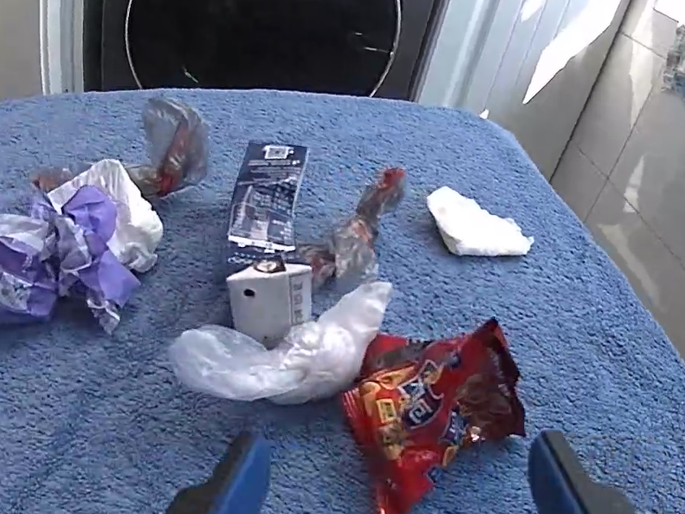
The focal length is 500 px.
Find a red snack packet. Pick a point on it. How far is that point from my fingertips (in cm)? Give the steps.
Where the fingertips would meet: at (399, 437), depth ≈ 13.1 cm
Red snack packet: at (423, 399), depth ≈ 19.0 cm
Ahead = object depth - fingertip depth = 19.0 - 13.1 = 5.9 cm
Right of the fingertips ≈ 0.9 cm
Down from the fingertips ≈ 0.1 cm
Distance = √(ahead² + right² + down²) = √(5.9² + 0.9² + 0.1²) = 6.0 cm
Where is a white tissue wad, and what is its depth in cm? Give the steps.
Location: (472, 231)
Opposite edges: (428, 208), (519, 255)
Size in the image = √((519 - 428)² + (255 - 208)²) = 102 px
Real size ≈ 7.4 cm
Distance from the camera = focal length · real size / size in the image = 500 · 7.4 / 102 = 36.3 cm
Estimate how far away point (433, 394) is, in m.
0.19
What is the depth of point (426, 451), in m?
0.20
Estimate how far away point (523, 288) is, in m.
0.34
